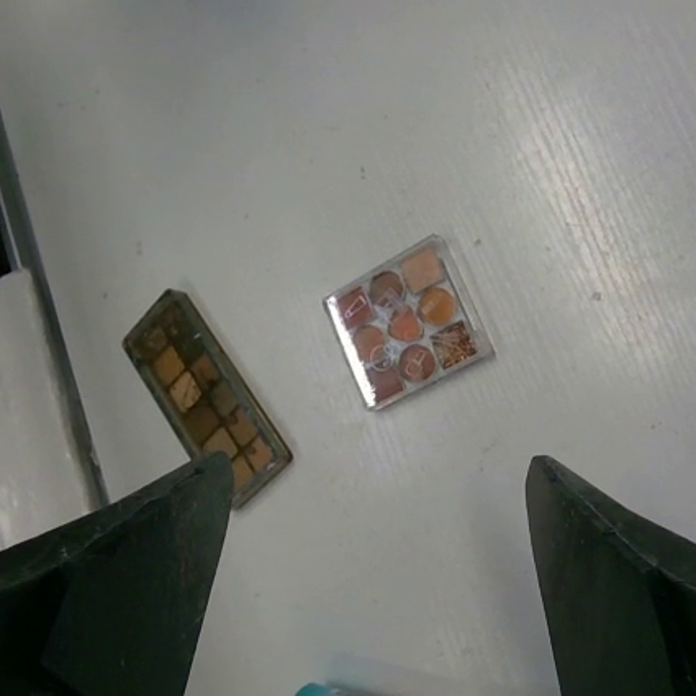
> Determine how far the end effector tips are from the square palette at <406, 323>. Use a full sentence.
The distance separating the square palette at <406, 323> from the fingertips is 182 millimeters.
